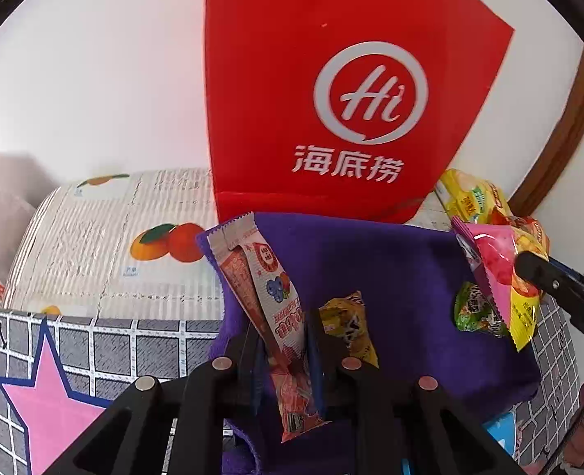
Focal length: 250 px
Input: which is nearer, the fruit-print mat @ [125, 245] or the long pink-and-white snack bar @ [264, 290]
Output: The long pink-and-white snack bar.
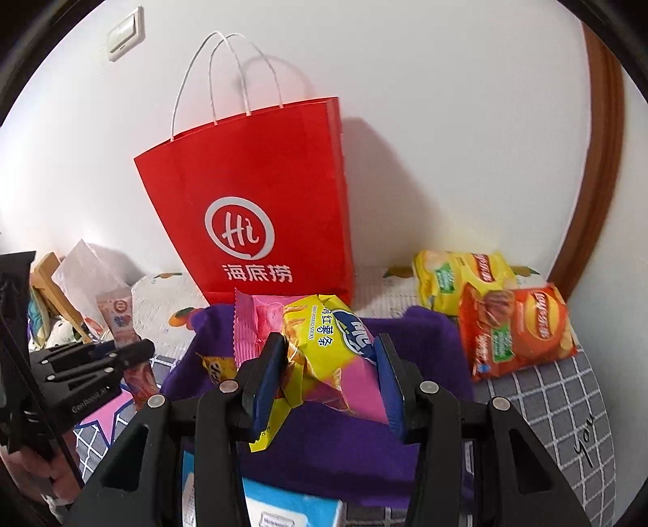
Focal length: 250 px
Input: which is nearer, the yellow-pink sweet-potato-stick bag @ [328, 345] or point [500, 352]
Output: The yellow-pink sweet-potato-stick bag @ [328, 345].
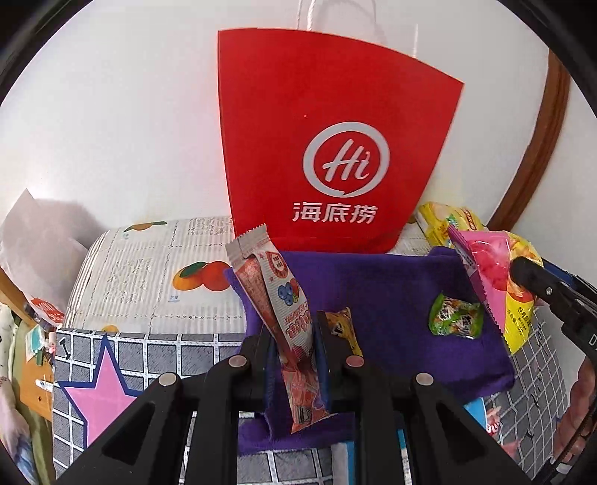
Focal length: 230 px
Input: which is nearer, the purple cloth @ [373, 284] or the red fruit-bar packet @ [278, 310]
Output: The red fruit-bar packet.
